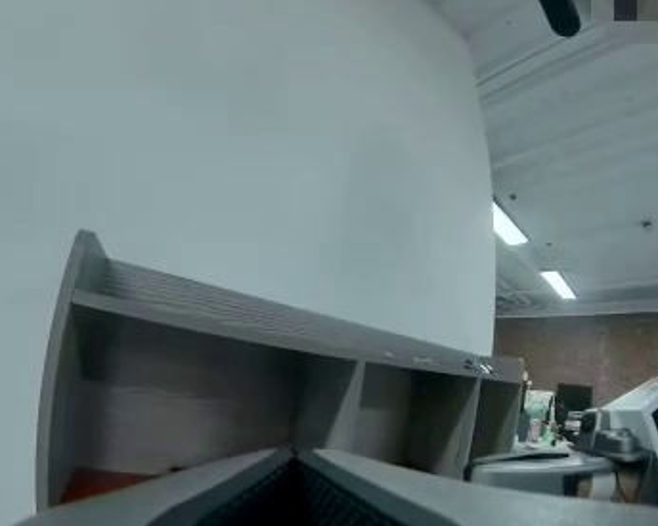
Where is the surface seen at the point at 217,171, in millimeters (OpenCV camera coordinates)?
(-159, -138, 397)

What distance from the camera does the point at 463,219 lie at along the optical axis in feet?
2.59

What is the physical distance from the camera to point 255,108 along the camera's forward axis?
45.6 centimetres

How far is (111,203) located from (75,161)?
79mm

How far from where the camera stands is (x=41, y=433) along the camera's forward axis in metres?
0.13

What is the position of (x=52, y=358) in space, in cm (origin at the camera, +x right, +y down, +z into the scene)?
(-20.9, 6.6, 15.2)

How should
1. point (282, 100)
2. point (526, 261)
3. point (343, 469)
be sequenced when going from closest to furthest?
point (343, 469), point (282, 100), point (526, 261)

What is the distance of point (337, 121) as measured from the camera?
0.56 meters

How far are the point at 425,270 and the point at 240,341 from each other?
0.44 metres

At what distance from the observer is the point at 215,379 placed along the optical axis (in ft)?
1.12

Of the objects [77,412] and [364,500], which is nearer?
[364,500]

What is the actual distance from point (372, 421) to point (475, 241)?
1.947 feet

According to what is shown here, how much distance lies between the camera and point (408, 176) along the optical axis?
26.12 inches

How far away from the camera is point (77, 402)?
0.749 feet

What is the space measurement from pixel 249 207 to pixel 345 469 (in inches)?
15.21

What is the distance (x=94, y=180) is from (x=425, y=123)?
0.78m

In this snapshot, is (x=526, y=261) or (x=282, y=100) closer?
(x=282, y=100)

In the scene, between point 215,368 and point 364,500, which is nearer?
point 364,500

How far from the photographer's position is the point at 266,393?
1.251 feet

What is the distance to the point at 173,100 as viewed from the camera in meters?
0.38

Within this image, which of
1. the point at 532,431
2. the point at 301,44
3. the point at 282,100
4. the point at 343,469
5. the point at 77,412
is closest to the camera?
the point at 343,469

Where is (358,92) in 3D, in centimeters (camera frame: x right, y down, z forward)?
(7.3, -38.5, 62.2)

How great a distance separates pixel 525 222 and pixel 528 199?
1.390 ft
